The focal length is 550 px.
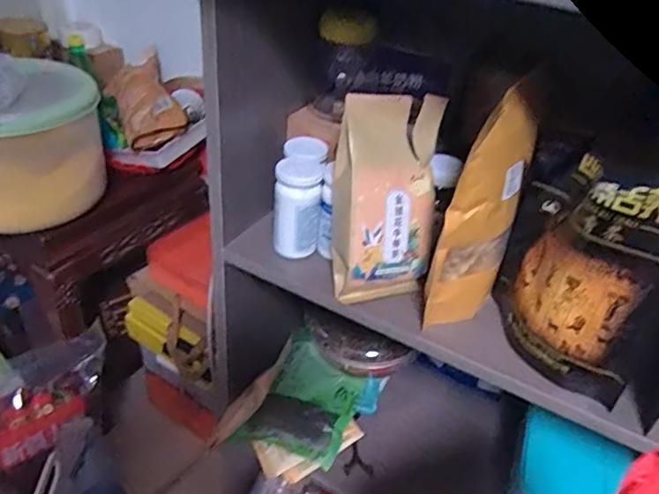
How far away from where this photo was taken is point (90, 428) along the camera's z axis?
3.279ft

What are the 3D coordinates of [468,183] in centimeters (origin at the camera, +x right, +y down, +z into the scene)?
(11.3, -5.2, 44.6)

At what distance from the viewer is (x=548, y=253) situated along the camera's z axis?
489 mm

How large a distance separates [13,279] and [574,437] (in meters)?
1.174

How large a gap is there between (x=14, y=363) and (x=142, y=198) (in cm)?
36.9

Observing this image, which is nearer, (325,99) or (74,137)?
(325,99)

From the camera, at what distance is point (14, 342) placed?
4.075 feet

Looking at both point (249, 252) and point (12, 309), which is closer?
point (249, 252)

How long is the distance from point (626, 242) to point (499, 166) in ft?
0.379

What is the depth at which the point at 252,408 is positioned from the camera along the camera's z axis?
2.512 ft

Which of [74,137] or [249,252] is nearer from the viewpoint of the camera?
[249,252]

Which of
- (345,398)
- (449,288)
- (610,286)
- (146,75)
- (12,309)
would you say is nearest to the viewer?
(610,286)

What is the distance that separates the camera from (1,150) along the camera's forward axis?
3.562ft

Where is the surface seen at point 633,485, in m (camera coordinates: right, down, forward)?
(0.205, 0.161, 0.369)

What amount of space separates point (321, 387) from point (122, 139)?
25.23 inches

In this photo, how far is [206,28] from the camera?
0.490 meters

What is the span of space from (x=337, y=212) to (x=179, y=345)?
2.132 feet

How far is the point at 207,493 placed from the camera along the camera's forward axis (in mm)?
1103

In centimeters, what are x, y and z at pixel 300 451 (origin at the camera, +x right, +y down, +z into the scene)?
(-4.0, 28.0, 75.0)

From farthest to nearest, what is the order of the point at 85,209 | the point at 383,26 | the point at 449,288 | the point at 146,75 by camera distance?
the point at 146,75, the point at 85,209, the point at 383,26, the point at 449,288

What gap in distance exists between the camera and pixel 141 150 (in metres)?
1.040

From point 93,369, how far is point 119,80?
59.1 centimetres

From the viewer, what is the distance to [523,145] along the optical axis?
0.489m
